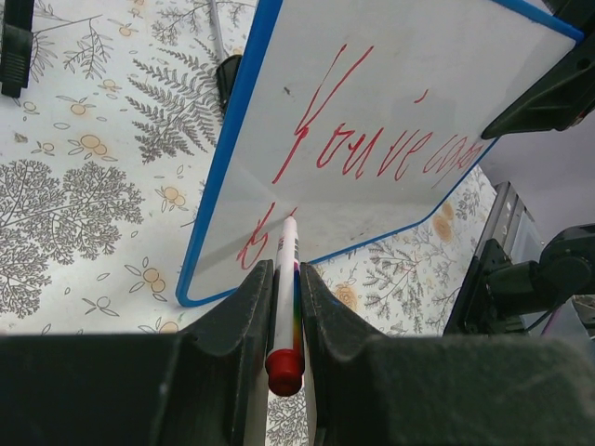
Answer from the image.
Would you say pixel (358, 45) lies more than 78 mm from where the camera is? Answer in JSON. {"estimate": true}
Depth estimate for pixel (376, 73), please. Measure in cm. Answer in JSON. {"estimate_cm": 16.3}
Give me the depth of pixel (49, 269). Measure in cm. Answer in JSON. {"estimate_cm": 19.5}
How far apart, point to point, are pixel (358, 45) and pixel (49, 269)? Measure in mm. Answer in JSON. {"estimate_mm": 191}
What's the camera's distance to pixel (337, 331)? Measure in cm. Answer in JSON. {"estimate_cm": 7.8}
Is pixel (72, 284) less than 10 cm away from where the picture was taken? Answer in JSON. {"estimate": false}
